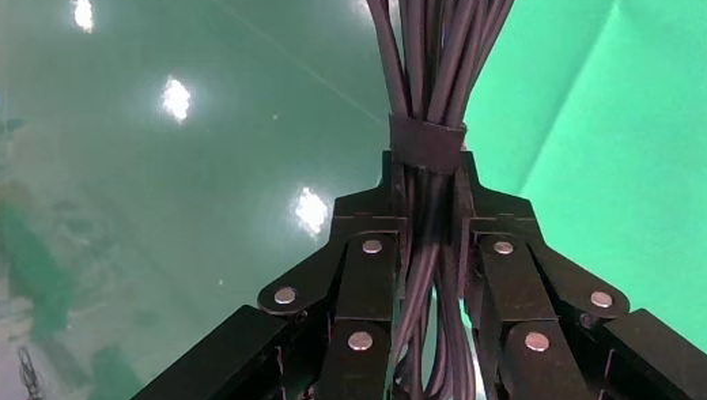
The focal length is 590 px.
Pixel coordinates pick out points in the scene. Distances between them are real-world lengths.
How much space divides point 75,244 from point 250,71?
0.581 meters

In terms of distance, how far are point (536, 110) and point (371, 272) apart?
1.064 ft

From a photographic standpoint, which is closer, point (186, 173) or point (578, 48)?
point (578, 48)

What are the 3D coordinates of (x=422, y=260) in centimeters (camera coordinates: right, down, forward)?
(1.8, 1.5, 15.4)

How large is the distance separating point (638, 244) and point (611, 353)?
0.324 metres

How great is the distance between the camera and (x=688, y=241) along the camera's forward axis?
0.365 meters

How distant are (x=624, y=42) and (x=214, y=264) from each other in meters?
0.547

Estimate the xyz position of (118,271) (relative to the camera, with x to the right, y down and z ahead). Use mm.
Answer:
(-352, 106, 929)

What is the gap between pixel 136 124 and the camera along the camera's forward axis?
2.524 ft

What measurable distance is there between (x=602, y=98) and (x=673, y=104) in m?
0.043

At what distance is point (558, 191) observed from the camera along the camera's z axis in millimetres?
412

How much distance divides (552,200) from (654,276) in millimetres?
84

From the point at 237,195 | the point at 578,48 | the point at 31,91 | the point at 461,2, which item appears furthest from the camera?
the point at 31,91

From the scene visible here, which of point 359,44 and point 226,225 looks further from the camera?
point 226,225

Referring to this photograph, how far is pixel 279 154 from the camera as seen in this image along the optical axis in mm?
600

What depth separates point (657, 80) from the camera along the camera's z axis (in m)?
0.348

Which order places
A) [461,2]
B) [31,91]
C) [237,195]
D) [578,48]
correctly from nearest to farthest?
[461,2], [578,48], [237,195], [31,91]

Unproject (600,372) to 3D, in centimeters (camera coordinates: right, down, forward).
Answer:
(4.4, 3.0, 10.3)

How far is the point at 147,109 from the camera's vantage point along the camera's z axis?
740mm

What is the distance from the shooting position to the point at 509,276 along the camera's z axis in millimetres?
111

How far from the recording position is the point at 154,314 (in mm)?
894

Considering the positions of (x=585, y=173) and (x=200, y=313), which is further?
(x=200, y=313)

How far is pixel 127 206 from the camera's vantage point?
849 mm
